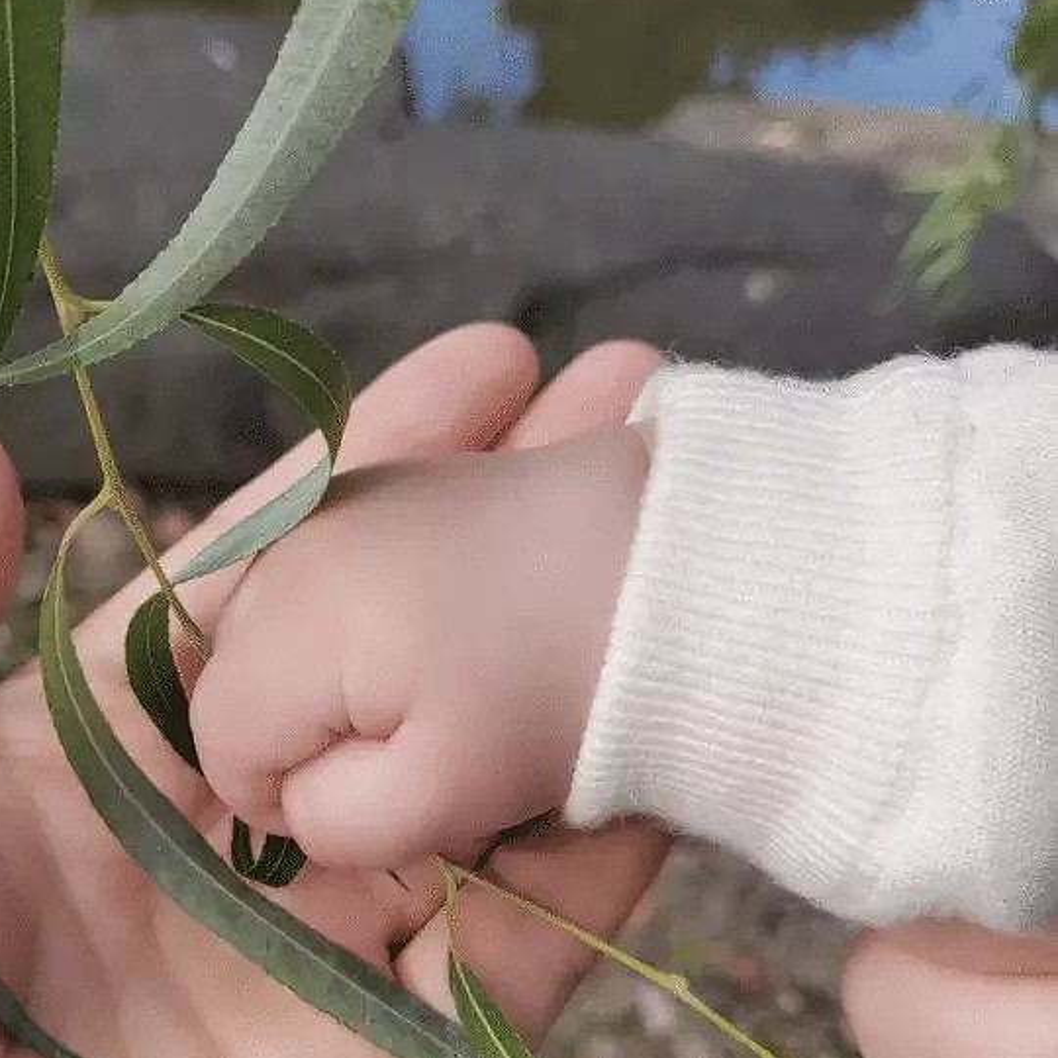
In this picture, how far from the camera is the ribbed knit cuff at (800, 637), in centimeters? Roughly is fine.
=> 26 centimeters.
